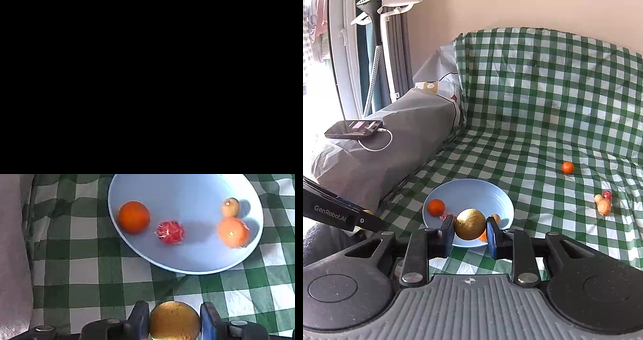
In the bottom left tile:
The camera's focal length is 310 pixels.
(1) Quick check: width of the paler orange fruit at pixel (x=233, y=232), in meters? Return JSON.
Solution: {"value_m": 0.040}
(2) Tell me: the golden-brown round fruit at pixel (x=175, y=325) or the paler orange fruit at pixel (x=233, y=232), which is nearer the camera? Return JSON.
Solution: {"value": "golden-brown round fruit"}
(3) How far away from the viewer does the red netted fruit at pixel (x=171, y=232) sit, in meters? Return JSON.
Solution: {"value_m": 0.339}
